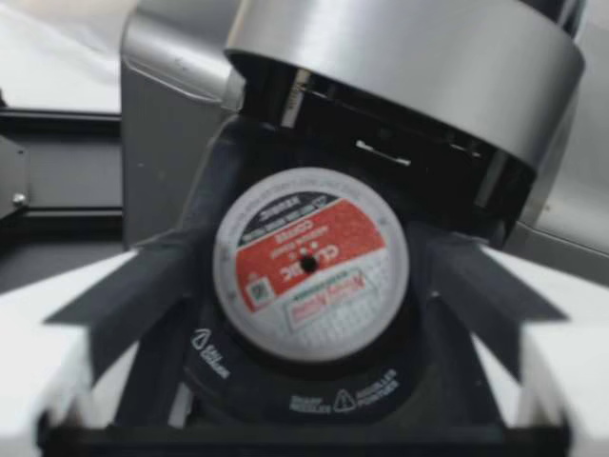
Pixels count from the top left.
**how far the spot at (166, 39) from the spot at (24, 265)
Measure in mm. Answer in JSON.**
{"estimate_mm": 340}

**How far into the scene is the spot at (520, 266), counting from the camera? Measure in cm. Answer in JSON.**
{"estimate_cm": 9.0}

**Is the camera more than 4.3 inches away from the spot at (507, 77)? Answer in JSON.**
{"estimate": true}

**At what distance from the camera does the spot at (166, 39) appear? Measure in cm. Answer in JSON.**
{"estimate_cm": 24.0}

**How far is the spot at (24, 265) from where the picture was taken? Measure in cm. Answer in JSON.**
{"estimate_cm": 51.0}

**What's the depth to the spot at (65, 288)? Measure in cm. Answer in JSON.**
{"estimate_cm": 8.2}

